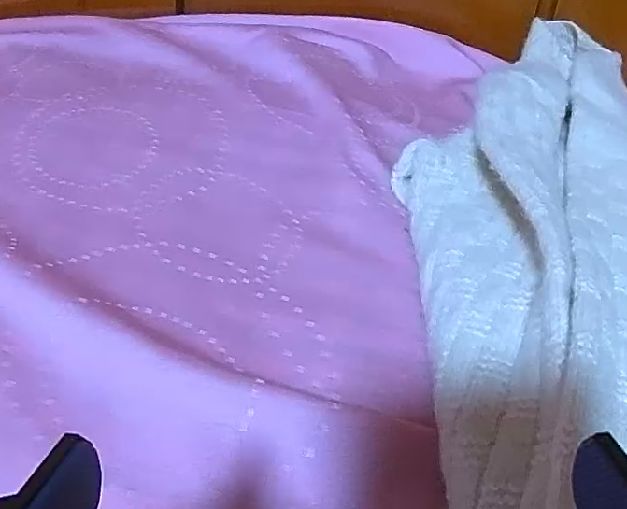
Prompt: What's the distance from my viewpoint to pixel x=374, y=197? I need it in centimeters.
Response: ~34.8 centimeters

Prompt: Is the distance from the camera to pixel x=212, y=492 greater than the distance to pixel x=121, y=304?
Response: No

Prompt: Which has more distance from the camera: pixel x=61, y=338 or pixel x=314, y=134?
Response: Pixel x=314, y=134

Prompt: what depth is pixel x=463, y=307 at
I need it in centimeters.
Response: ~25.6 centimeters

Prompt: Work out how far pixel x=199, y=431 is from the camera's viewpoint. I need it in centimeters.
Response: ~23.6 centimeters

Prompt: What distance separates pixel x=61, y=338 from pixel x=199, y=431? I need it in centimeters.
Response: ~8.0 centimeters

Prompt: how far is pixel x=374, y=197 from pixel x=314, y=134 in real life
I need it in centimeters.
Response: ~7.1 centimeters

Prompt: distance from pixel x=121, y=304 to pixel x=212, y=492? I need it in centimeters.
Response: ~10.1 centimeters

